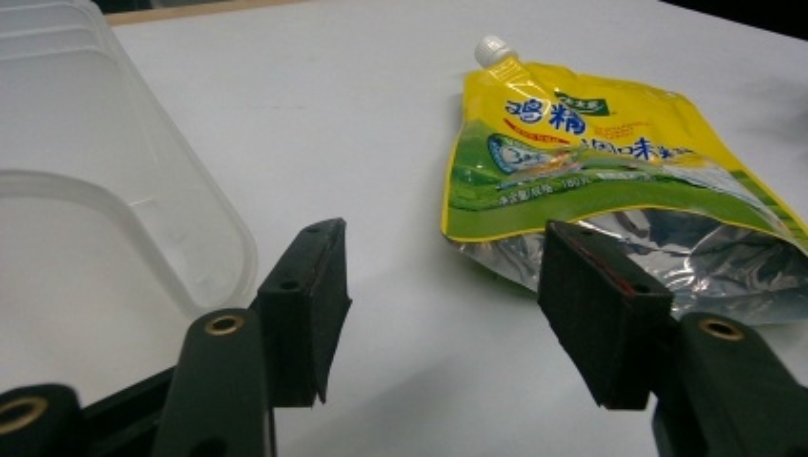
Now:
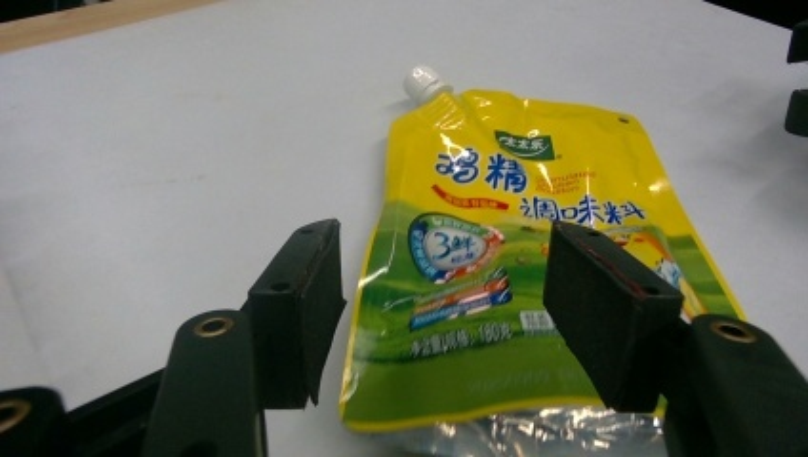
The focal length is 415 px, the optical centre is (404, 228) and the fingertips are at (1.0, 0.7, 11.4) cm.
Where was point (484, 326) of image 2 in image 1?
[566, 180]
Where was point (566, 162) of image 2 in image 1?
[621, 117]
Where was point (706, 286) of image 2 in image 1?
[760, 200]
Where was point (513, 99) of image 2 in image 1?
[569, 73]
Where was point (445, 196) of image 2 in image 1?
[514, 128]
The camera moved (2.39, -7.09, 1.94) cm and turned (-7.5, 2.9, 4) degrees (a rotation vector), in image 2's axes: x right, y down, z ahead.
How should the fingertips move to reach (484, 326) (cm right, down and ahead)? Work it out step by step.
Same point in image 1: (566, 180)
Lens distortion: small
With the camera's turn undone = (566, 180) rotated by (7.5, -2.9, -4) degrees = (540, 115)
Shift in y = 115 - 326 = -211 px
Pixels from centre = 115 - 228 = -113 px
Depth = (focal length * move down - pixels from centre * move ahead) / shift = (415 * (-7.09) - (-113) * 1.94) / (-211) = (-2942.35 - (-219.22)) / (-211) = -2723.13 / (-211) = 12.9 cm
Right of the camera = (x - centre x) * depth / focal length = (484 - 404) * 12.9 / 415 = 2.5 cm
Down from the camera = (y - centre y) * depth / focal length = (326 - 228) * 12.9 / 415 = 3.0 cm
From the fingertips = (right, down, depth) - fingertips = (2.5, 3.0, 12.9) - (1.0, 0.7, 11.4) = (1.5, 2.3, 1.5) cm
Between the fingers? no
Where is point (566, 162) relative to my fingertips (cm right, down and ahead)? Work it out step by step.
Same point in image 1: (621, 117)
Lens distortion: small
With the camera's turn undone = (621, 117) rotated by (7.5, -2.9, -4) degrees = (594, 45)
Shift in y = 45 - 162 = -117 px
Pixels from centre = 45 - 228 = -183 px
Depth = (focal length * move down - pixels from centre * move ahead) / shift = (415 * (-7.09) - (-183) * 1.94) / (-117) = (-2942.35 - (-355.02)) / (-117) = -2587.33 / (-117) = 22.1 cm
Right of the camera = (x - centre x) * depth / focal length = (566 - 404) * 22.1 / 415 = 8.6 cm
Down from the camera = (y - centre y) * depth / focal length = (162 - 228) * 22.1 / 415 = -3.5 cm
From the fingertips = (right, down, depth) - fingertips = (8.6, -3.5, 22.1) - (1.0, 0.7, 11.4) = (7.6, -4.2, 10.7) cm
Between the fingers? no
